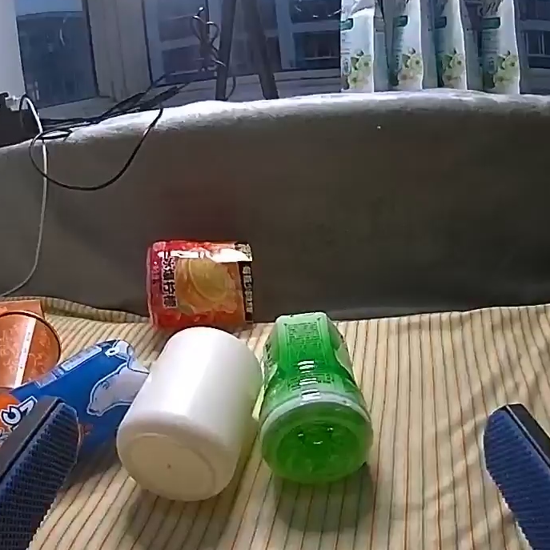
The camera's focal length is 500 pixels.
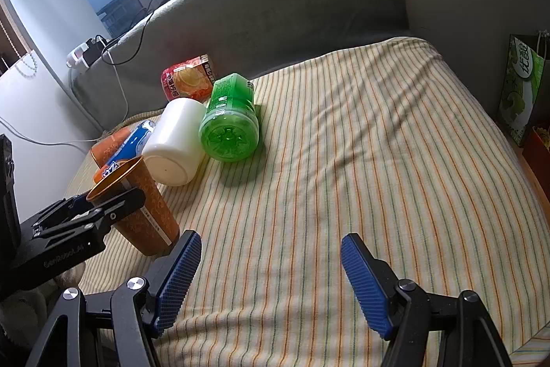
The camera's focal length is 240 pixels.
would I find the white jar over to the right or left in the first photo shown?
Left.
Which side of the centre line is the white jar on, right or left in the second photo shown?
Left.
